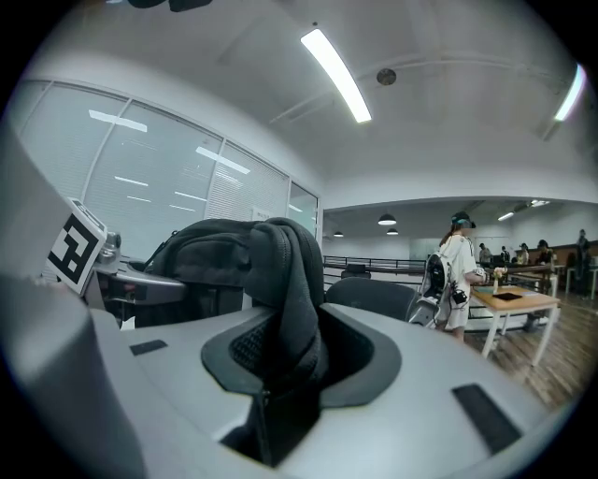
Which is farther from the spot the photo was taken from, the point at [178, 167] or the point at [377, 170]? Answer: The point at [377, 170].
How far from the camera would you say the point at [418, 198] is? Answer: 1.81 m.
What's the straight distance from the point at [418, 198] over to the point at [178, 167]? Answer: 3.03 m.
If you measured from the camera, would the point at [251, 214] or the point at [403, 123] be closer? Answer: The point at [251, 214].
